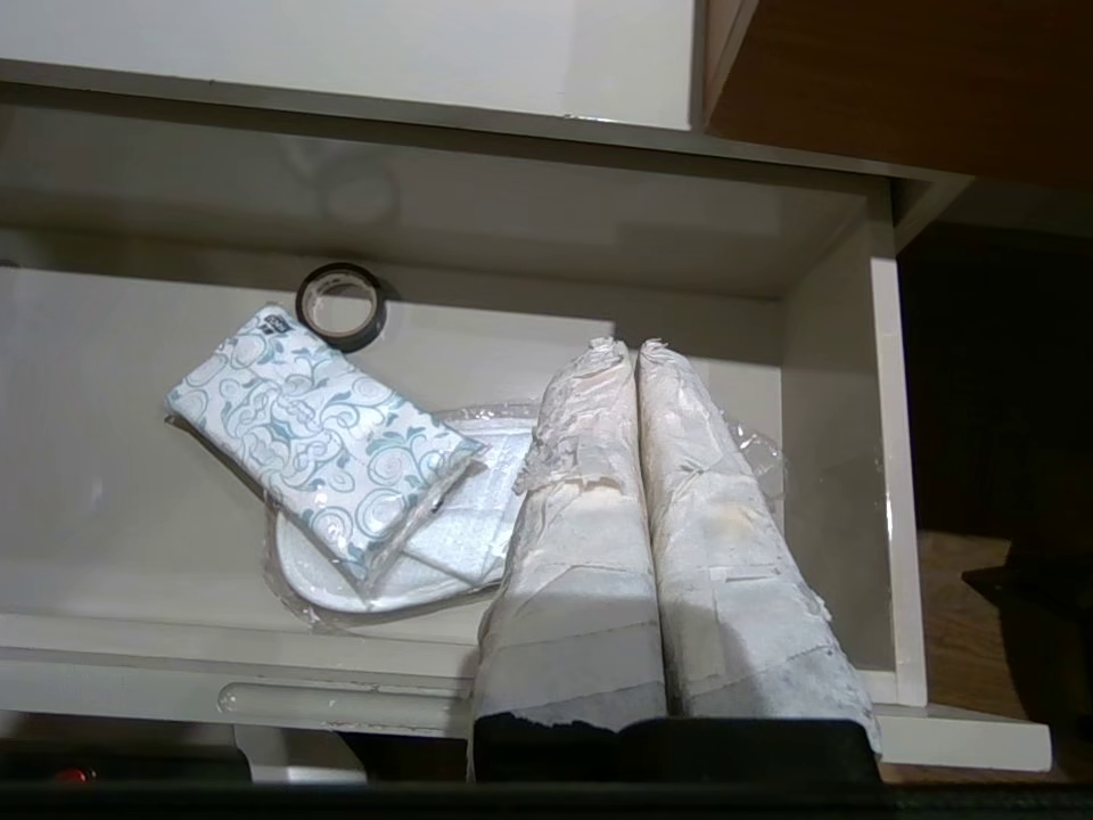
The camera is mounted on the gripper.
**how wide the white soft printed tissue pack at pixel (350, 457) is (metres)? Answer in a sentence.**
The width of the white soft printed tissue pack at pixel (350, 457) is 0.09 m.

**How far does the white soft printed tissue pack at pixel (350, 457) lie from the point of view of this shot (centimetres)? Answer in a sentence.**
Seen from the camera, the white soft printed tissue pack at pixel (350, 457) lies at a depth of 44 cm.

